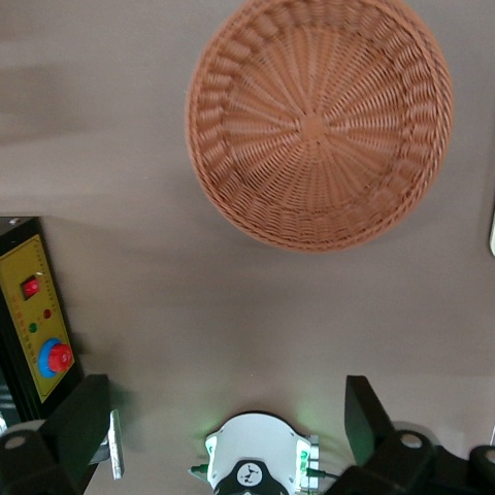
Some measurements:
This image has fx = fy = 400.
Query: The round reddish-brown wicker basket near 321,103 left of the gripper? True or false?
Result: False
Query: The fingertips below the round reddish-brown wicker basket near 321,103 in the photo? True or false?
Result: True
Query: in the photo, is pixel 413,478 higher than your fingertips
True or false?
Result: False
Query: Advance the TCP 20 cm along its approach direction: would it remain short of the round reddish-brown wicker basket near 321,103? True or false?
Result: True
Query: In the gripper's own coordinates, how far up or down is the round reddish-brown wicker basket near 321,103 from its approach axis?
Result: Up 17.4 cm
